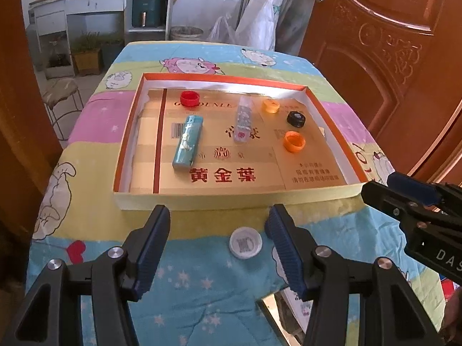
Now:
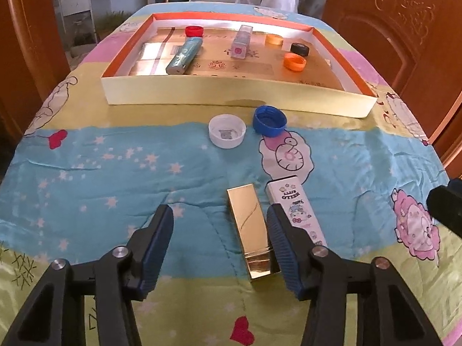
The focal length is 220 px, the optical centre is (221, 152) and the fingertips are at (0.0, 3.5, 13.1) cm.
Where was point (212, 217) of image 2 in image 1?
[244, 319]
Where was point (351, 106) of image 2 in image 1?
[346, 193]
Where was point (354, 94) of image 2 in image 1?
[349, 186]
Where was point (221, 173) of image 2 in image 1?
[247, 285]
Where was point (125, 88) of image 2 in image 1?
[140, 202]
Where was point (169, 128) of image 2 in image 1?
[192, 243]
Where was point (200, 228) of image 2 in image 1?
[236, 329]
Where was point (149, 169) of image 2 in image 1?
[184, 288]
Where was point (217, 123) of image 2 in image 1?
[235, 235]
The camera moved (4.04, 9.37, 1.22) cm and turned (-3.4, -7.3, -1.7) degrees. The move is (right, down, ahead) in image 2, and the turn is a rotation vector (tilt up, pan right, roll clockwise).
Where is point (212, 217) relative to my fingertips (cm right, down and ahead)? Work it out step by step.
Match in image 1: (244, 319)
Lens distortion: too large to triangulate
Depth ≈ 14.2 cm
Right of the camera = (x - centre x) * depth / focal length = (212 - 221) * 14.2 / 220 = -0.6 cm
Down from the camera = (y - centre y) * depth / focal length = (217 - 152) * 14.2 / 220 = 4.2 cm
Offset = (right, down, depth) - fingertips = (-0.6, 4.2, 14.2) - (0.0, 3.5, 13.1) = (-0.6, 0.7, 1.1) cm
Would closing now pinch that exact spot? maybe
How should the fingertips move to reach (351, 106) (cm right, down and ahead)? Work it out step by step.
Match in image 1: (346, 193)
Lens distortion: too large to triangulate
Depth ≈ 21.0 cm
Right of the camera ≈ 14.5 cm
Down from the camera ≈ -5.1 cm
Offset = (right, down, depth) - fingertips = (14.5, -5.1, 21.0) - (0.0, 3.5, 13.1) = (14.5, -8.6, 7.9) cm
Would closing now pinch that exact spot? no
